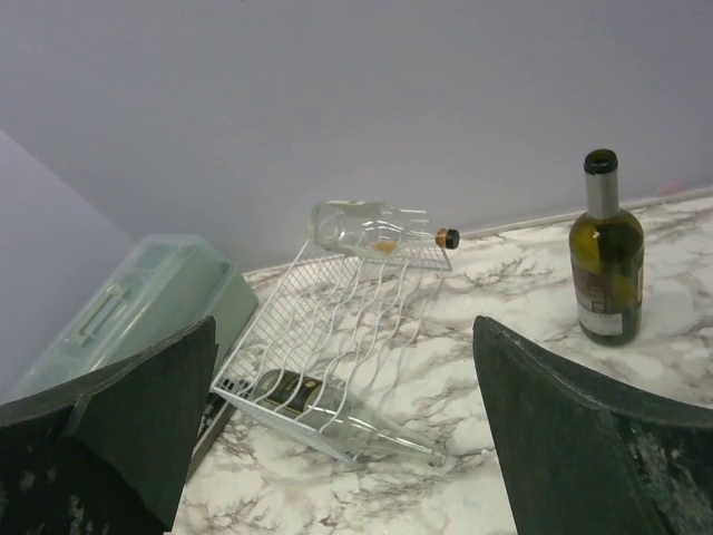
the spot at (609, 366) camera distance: 56.5 centimeters
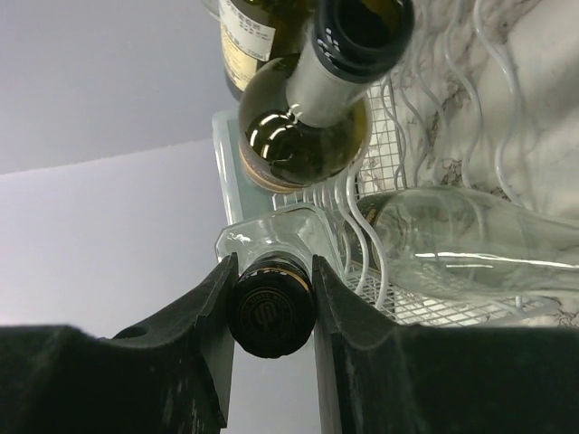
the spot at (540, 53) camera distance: 20.2 centimeters
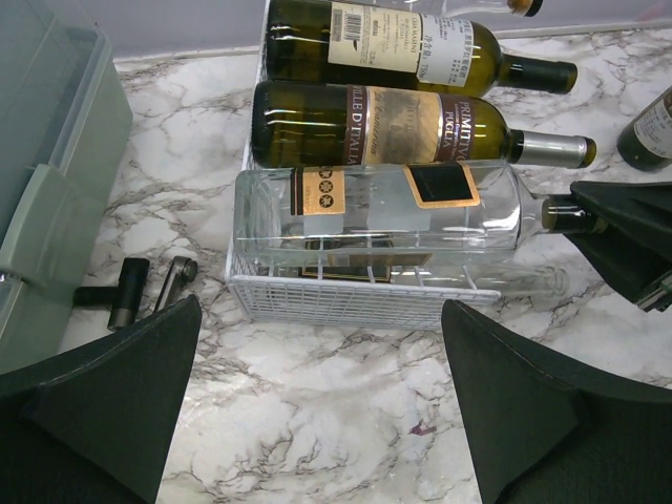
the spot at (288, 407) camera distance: 39.9 centimeters
